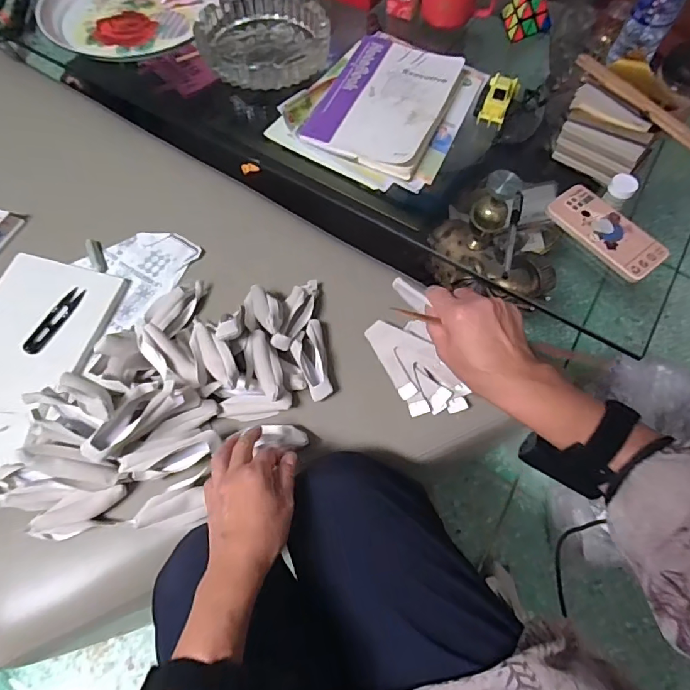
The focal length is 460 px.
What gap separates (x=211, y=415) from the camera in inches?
21.30

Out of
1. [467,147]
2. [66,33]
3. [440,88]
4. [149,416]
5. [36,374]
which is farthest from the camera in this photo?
[467,147]

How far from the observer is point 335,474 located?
45.0 cm

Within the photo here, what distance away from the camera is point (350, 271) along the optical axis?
66.8 cm

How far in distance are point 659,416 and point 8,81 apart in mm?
1311

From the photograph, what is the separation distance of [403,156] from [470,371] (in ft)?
1.28

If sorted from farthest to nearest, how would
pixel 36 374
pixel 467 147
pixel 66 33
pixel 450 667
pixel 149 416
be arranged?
pixel 467 147 > pixel 66 33 > pixel 36 374 > pixel 149 416 > pixel 450 667

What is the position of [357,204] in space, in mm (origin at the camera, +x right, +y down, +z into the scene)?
(30, -348, 1144)

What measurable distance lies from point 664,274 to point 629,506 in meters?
1.08

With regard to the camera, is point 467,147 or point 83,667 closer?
point 83,667

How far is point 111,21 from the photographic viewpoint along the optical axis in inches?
32.48

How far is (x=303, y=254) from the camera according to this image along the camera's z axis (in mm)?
684

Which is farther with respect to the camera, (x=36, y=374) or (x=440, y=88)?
(x=440, y=88)

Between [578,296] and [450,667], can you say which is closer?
[450,667]

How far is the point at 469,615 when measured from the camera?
405mm

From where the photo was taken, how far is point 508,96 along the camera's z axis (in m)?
0.71

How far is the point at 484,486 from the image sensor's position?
905 millimetres

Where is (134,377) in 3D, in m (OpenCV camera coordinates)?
(-0.247, 0.039, 0.542)

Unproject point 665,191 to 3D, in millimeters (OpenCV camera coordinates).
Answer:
(896, -429, 1289)

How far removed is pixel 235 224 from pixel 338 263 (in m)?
0.18

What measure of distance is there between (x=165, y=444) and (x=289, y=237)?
0.35m

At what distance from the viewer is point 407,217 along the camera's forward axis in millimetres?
1147

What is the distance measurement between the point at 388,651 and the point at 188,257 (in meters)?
0.54
